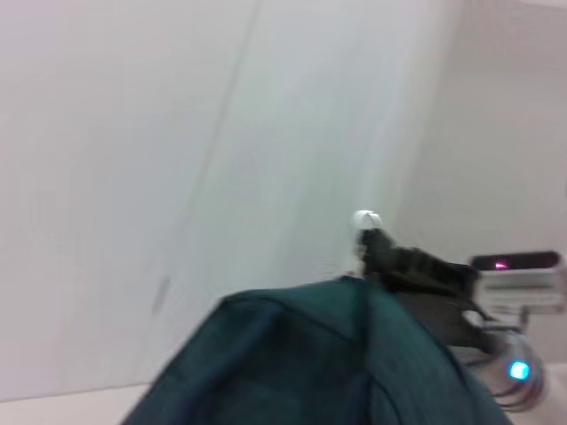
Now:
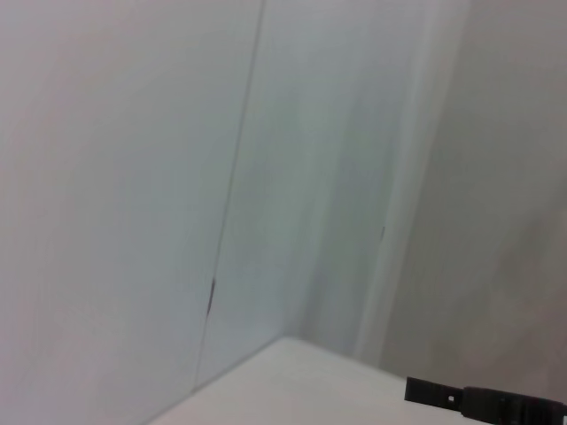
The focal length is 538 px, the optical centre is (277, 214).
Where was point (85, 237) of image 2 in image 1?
[70, 178]
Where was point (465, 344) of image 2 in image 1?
out of view
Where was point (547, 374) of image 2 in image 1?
out of view
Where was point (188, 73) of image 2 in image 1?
[180, 80]
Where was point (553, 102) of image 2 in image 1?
[493, 225]
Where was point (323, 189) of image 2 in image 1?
[279, 239]
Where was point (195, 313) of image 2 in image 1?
[145, 303]
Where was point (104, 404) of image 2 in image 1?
[47, 350]
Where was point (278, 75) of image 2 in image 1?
[252, 116]
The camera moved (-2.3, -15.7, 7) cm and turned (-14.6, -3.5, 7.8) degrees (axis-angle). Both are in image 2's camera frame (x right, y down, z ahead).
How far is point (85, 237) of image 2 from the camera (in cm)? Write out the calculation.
In image 1: (70, 178)
Lens distortion: small
Corrected for the turn = (70, 178) rotated by (14.6, 3.5, -7.8) degrees = (86, 65)
Parallax in y = 65 - 237 = -172 px
Pixels from centre = 65 - 214 = -149 px
Depth = (focal length × move down - pixels from centre × move ahead) / parallax = (538 × (-15.7) - (-149) × 7) / (-172) = (-8446.6 - (-1043)) / (-172) = -7403.6 / (-172) = 43.0 cm
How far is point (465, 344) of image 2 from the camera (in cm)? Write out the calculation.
In image 1: out of view, so can't triangulate
Depth ≈ 148.5 cm
